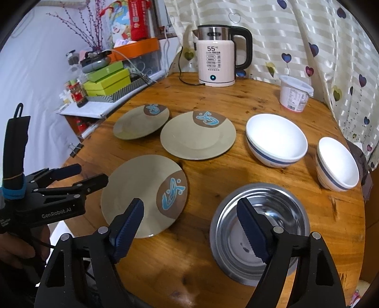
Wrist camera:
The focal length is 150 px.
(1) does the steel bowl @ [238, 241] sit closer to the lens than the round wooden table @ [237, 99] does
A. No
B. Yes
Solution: B
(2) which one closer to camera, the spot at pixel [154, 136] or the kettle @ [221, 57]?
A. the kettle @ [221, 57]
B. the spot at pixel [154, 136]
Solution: B
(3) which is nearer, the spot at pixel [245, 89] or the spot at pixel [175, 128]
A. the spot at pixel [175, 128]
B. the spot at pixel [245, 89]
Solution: A
